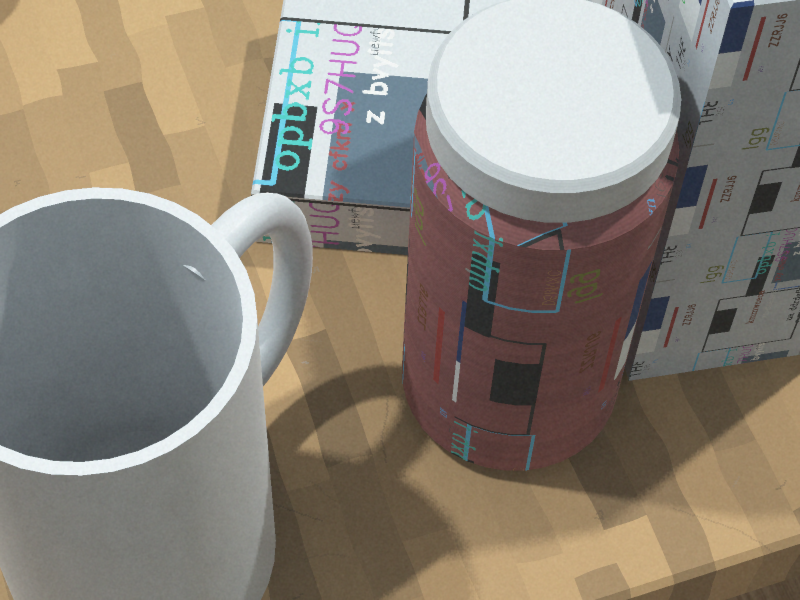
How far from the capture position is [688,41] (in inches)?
15.61

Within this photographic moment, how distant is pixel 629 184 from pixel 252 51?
0.706 ft

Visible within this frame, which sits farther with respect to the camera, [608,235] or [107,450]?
[107,450]

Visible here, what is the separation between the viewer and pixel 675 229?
43.4 centimetres

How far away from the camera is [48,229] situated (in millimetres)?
394

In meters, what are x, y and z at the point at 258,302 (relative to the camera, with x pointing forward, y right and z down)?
(0.509, -0.041, 0.001)

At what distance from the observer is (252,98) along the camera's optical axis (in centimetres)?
55.0

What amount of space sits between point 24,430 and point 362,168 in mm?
125

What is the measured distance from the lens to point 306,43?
0.528 m

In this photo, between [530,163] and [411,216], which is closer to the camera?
[530,163]

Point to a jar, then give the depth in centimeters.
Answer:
(533, 226), 38.3 centimeters

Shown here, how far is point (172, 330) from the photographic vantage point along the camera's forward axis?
1.418 feet

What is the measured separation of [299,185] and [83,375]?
0.294 feet

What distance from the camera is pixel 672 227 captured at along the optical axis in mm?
433

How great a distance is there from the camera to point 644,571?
46.7 cm

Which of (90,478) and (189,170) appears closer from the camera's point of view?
(90,478)

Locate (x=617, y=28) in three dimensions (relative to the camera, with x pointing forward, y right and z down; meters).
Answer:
(0.393, 0.049, -0.061)
